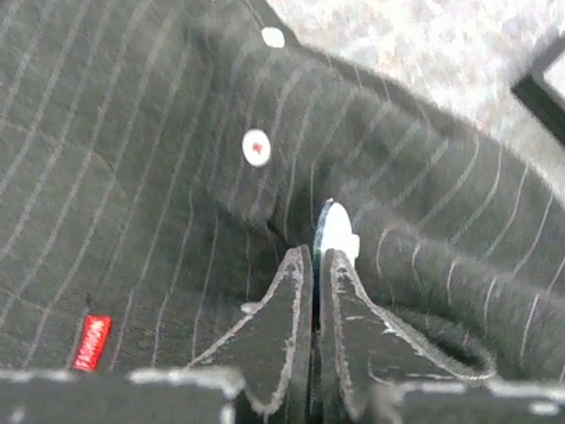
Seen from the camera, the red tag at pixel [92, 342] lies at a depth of 8.8 in.
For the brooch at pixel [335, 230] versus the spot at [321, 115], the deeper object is the spot at [321, 115].
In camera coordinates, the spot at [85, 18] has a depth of 10.1 in.
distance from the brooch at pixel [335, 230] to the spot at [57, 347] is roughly 4.5 in
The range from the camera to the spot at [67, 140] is 9.9 in.
